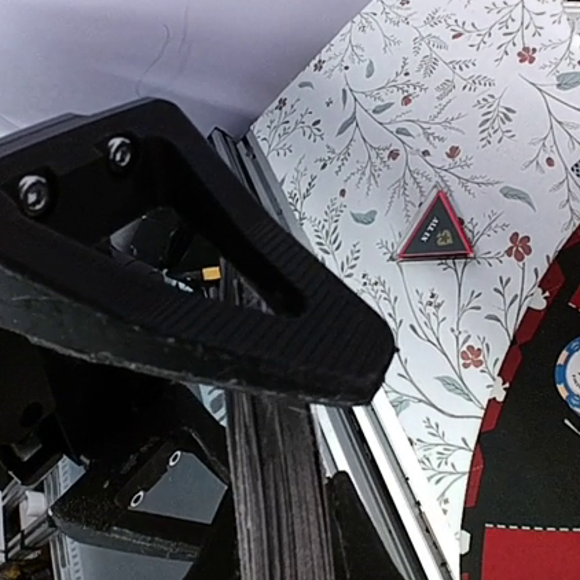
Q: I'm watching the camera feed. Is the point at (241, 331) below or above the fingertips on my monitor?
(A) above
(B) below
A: (A)
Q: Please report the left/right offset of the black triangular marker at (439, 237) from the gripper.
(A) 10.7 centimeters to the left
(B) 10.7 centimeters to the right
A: (B)
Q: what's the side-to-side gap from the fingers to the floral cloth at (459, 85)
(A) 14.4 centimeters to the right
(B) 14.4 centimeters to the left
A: (A)
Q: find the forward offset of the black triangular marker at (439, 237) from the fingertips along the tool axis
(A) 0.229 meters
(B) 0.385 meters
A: (A)
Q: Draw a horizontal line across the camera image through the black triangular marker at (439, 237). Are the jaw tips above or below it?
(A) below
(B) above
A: (A)
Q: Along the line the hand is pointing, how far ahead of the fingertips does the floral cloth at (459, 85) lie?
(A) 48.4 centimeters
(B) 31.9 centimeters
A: (B)
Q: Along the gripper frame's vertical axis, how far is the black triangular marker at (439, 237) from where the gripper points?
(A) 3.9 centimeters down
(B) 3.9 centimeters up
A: (A)
